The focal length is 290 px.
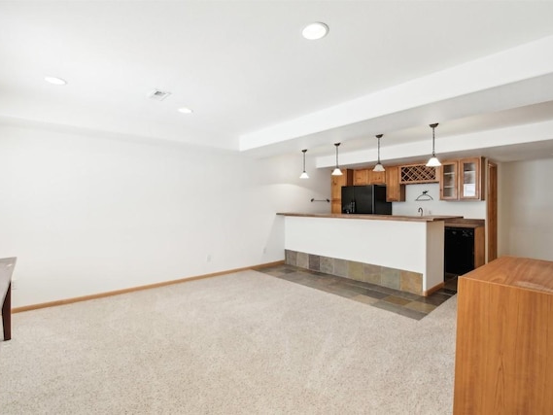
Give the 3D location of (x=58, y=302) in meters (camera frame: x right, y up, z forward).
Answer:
(-2.82, -1.23, 3.77)

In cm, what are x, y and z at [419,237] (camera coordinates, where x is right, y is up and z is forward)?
(205, -43, 404)

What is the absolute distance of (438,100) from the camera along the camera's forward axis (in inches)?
98.3

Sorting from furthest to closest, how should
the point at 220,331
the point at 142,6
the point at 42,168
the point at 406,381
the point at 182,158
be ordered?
the point at 182,158 → the point at 42,168 → the point at 220,331 → the point at 406,381 → the point at 142,6

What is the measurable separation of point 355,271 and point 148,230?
3.43 m

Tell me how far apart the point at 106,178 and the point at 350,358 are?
3.86m

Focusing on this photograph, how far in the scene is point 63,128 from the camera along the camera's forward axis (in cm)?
359

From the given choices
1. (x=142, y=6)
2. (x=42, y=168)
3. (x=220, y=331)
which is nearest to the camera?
(x=142, y=6)

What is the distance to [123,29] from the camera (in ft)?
6.37

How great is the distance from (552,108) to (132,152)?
5455mm

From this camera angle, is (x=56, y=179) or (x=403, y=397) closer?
(x=403, y=397)

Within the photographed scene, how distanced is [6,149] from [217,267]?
3.27 m

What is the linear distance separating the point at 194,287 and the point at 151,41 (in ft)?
11.4

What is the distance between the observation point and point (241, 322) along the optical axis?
3171mm

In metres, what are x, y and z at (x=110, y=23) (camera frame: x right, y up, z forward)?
(-1.08, 1.19, 1.88)

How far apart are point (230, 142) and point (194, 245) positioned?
186 cm

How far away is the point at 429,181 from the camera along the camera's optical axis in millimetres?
5682

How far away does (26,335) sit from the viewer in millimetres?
2925

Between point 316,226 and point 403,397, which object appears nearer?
point 403,397

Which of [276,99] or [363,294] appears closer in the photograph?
[276,99]

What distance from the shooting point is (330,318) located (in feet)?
10.6

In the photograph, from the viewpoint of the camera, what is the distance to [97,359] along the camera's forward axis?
247cm

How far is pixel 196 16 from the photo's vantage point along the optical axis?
1798mm
